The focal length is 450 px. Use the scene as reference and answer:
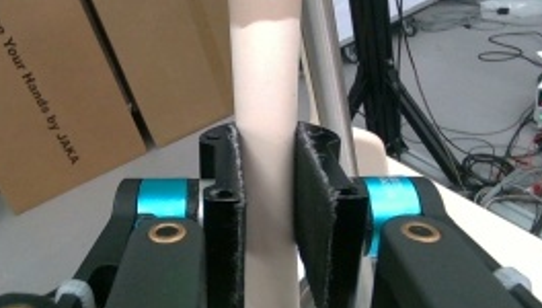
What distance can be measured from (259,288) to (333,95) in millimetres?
178

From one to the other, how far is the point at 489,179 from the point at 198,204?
1.512 m

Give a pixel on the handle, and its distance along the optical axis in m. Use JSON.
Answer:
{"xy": [267, 105], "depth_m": 0.094}

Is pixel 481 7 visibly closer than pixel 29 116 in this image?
No

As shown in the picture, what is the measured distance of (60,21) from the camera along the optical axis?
1561 mm

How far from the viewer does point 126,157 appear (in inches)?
75.86

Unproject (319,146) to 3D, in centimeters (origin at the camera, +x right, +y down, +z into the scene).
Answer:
(1.0, -0.2, 9.4)

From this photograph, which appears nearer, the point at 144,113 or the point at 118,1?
the point at 118,1

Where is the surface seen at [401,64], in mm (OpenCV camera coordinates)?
(592, -414, 2130)

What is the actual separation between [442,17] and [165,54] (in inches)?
58.38

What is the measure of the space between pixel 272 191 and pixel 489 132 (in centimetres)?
168.2

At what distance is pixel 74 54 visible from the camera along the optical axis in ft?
5.362

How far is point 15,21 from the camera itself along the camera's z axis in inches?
58.49

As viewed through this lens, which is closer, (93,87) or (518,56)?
(93,87)

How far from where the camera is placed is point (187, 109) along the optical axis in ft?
6.490

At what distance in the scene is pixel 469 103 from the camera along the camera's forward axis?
69.59 inches

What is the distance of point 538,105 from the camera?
1492 mm

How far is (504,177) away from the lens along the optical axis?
4.673 feet
